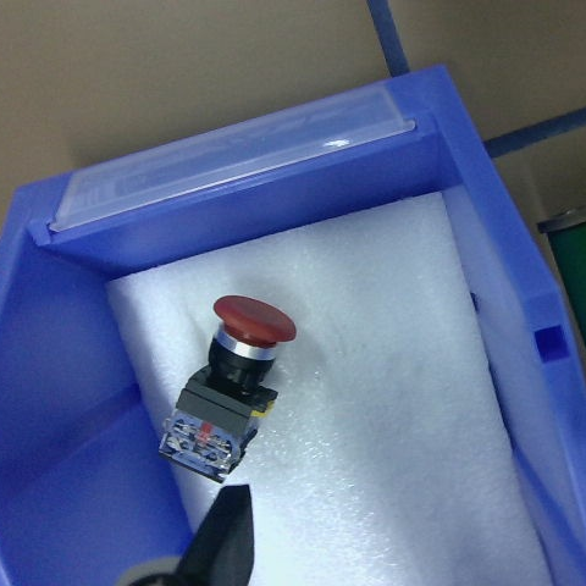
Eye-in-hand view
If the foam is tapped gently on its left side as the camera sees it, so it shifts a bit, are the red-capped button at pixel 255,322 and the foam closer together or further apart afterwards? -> further apart
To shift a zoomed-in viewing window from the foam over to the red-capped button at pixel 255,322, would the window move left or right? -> left
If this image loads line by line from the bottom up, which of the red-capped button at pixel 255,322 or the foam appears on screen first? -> the foam
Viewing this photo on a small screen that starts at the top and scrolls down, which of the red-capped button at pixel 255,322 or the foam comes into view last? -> the foam
